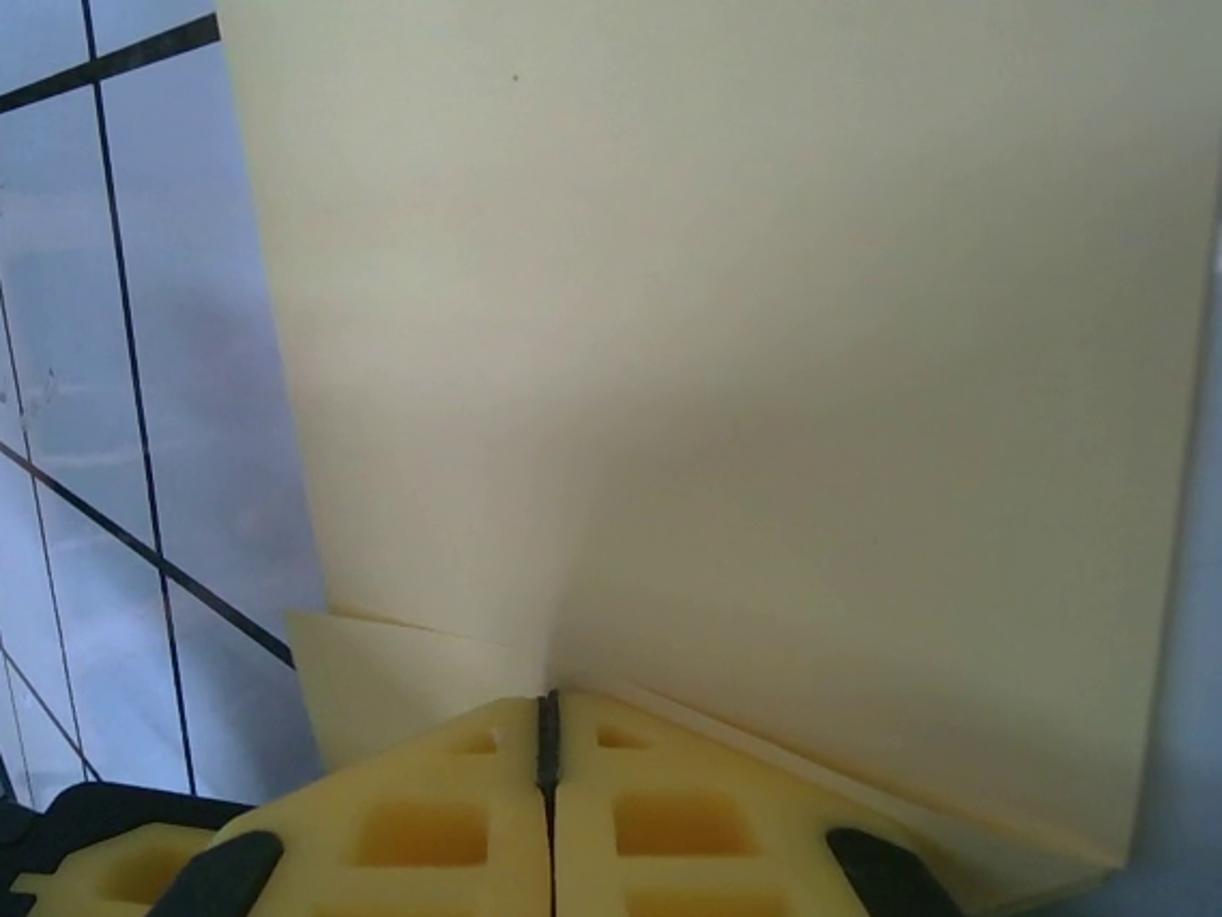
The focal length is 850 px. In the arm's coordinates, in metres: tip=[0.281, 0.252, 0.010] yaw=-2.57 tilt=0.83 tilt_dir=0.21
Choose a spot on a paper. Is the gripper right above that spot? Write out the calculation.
Paper: at (737, 260)
Going straight down, the gripper lands at: (570, 733)
Offset right in the picture ≈ 0.022 m
Offset up in the picture ≈ 0.051 m
Picture right, in the arm's axes = (cos(yaw), sin(yaw)) = (cos(-2.57), sin(-2.57)) = (-0.841, -0.541)
Picture up, in the arm's axes = (-sin(yaw), cos(yaw)) = (0.541, -0.841)
Move = offset right · picture right + offset up · picture up = 0.022 · (-0.841, -0.541) + 0.051 · (0.541, -0.841) = (0.009, -0.055) m
Goal = tip + move = (0.281, 0.252) + (0.009, -0.055) = (0.290, 0.197) m
Length of the move = √(0.009² + (-0.055)²) = 0.056 m
Lined up (within 0.02 m)? 0.056 ≥ 0.02, so no
